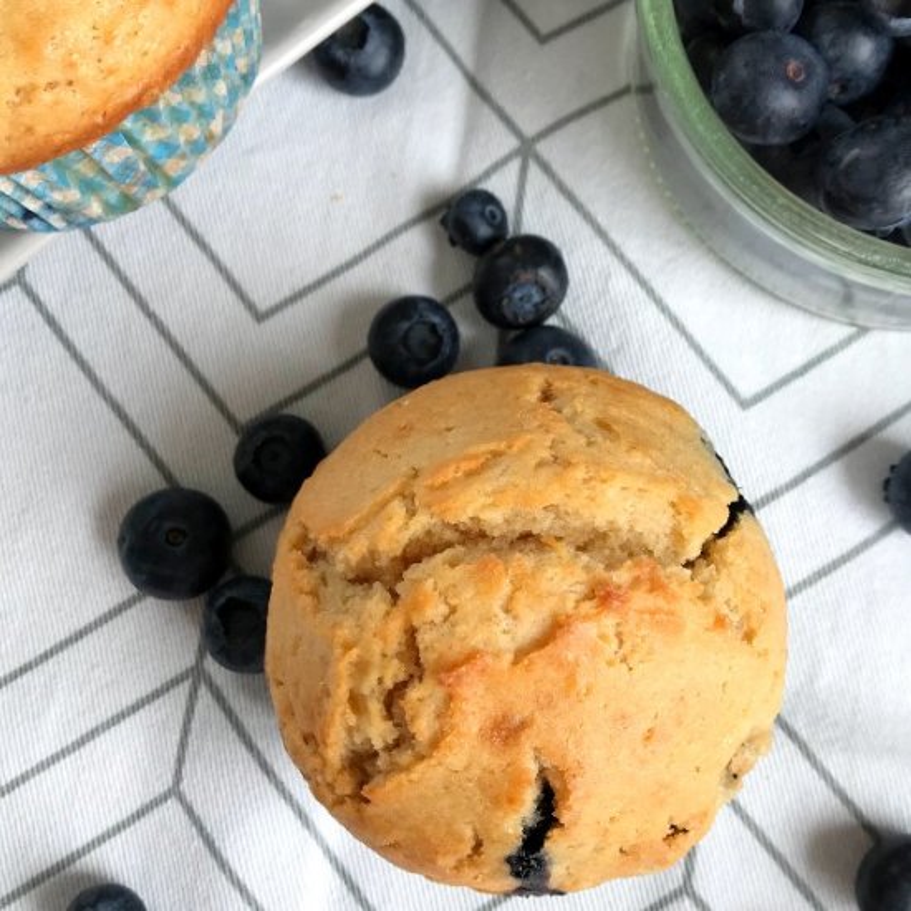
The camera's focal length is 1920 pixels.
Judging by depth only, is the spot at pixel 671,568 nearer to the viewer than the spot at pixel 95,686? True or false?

True

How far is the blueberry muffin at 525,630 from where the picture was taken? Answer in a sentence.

The distance between the lens and the blueberry muffin at 525,630 is 24.8 cm.

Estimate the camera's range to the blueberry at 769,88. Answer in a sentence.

The blueberry at 769,88 sits 26.7 cm from the camera.

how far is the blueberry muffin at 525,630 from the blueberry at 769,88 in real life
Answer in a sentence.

The distance from the blueberry at 769,88 to the blueberry muffin at 525,630 is 8.3 cm.

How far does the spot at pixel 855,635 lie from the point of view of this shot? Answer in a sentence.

Looking through the camera, the spot at pixel 855,635 is about 30.2 cm away.

